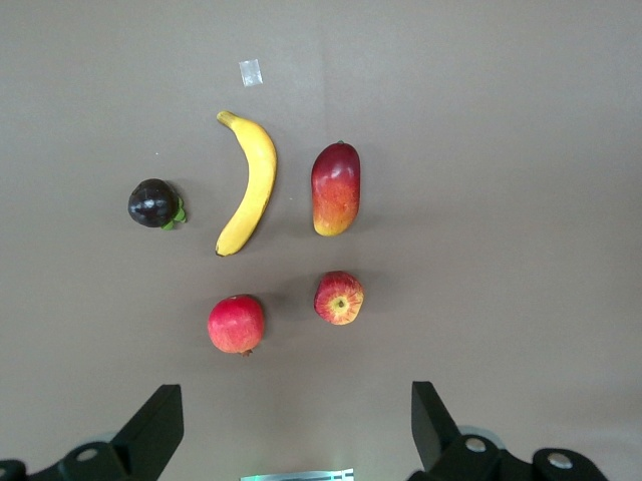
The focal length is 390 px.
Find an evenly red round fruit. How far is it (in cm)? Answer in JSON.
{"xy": [235, 325], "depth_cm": 51.7}
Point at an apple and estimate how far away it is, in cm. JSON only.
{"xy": [339, 291], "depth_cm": 51.7}
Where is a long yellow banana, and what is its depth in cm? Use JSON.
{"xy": [255, 140], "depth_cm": 48.9}
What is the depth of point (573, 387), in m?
0.64
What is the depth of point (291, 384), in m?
0.62
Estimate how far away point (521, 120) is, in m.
0.52
